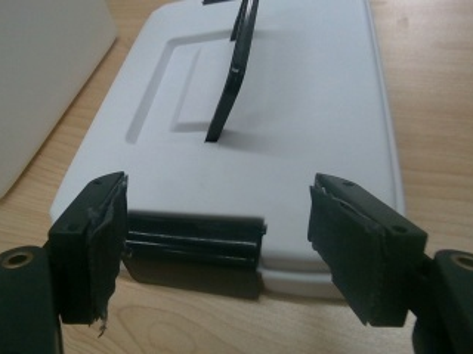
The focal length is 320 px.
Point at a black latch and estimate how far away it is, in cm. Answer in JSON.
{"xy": [194, 244], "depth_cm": 14.2}
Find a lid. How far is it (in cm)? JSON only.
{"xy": [293, 111], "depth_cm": 17.3}
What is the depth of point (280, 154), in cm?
15.9
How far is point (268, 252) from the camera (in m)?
0.134
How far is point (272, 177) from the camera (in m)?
0.153
